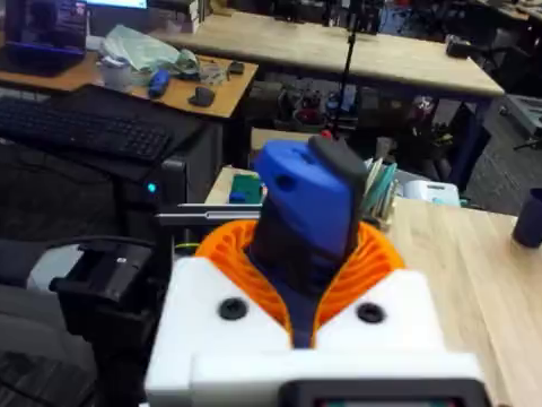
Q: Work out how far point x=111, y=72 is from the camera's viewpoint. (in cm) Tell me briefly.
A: Measured from the camera, point x=111, y=72 is 141.0 centimeters away.
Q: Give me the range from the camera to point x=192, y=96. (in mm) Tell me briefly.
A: Relative to the camera, point x=192, y=96 sits at a depth of 1496 millimeters.
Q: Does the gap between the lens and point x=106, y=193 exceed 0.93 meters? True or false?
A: True
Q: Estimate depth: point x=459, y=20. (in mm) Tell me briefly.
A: From the lens, point x=459, y=20 is about 4679 millimeters away.
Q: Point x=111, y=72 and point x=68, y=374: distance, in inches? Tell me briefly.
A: The distance separating point x=111, y=72 and point x=68, y=374 is roughly 40.3 inches.
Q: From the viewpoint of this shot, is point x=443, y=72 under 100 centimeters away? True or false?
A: False
